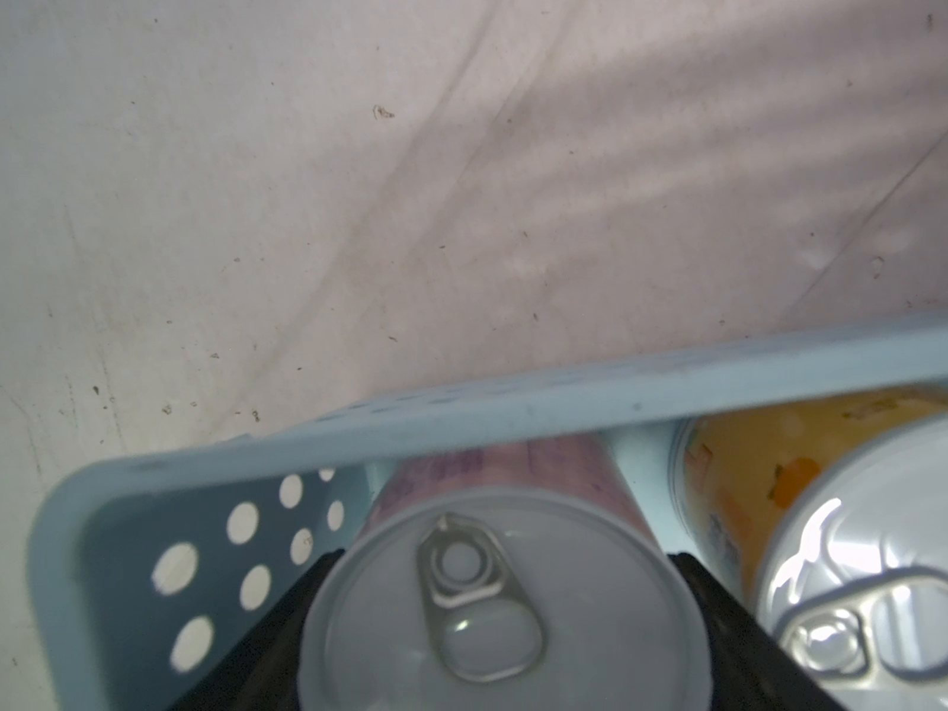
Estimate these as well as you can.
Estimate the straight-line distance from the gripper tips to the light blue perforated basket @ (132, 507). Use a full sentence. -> From the end effector fingertips to the light blue perforated basket @ (132, 507) it is 74 millimeters.
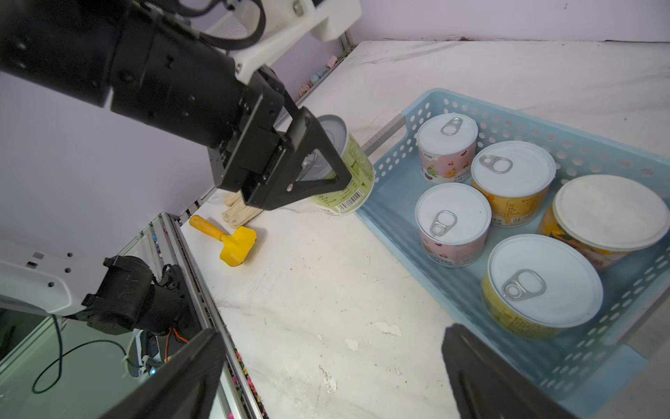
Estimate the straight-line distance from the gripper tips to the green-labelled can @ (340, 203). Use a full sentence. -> From the end effector fingertips to the green-labelled can @ (340, 203) it is 141 millimeters.
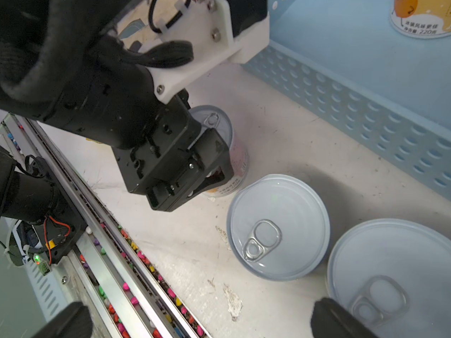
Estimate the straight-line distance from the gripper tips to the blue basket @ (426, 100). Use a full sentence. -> From the end effector fingertips to the blue basket @ (426, 100) it is 266 millimeters.
